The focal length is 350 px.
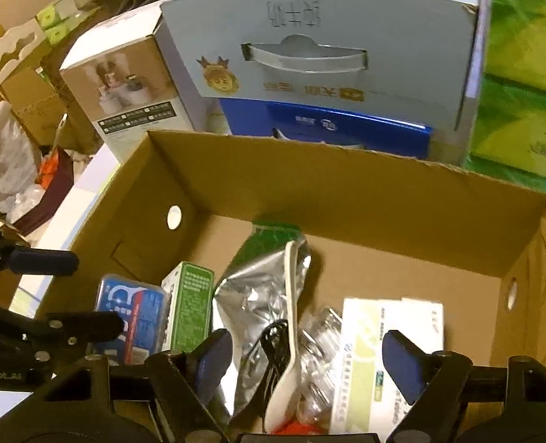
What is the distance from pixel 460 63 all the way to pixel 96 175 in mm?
490

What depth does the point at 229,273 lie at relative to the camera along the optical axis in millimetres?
298

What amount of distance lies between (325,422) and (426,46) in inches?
11.38

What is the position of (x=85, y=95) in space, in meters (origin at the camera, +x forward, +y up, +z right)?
(0.373, 0.157, -0.230)

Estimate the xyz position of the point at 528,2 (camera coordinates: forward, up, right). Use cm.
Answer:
(14.4, 14.0, 14.9)

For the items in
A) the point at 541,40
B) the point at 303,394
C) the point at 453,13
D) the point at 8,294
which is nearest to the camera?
the point at 541,40

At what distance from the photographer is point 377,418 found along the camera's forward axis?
190mm

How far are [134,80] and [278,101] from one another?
0.561 ft

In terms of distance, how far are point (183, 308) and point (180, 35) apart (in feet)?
0.83

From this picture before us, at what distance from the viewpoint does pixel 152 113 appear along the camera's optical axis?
1.329 feet

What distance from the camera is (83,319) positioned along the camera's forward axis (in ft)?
0.55

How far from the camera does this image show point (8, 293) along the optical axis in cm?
69.0

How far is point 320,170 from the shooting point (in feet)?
0.85

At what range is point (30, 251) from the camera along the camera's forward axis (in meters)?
0.20

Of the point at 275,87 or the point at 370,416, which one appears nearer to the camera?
the point at 370,416

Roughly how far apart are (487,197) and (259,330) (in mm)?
199

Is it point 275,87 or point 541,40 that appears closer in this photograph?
point 541,40

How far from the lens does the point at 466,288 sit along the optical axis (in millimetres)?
283

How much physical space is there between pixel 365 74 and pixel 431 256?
6.66 inches

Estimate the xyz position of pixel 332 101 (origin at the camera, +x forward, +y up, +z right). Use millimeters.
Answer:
(308, 110, 52)

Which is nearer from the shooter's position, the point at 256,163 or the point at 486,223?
the point at 486,223

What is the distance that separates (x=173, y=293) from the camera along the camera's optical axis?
270 mm

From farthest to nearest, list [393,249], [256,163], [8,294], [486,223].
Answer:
[8,294] → [393,249] → [256,163] → [486,223]
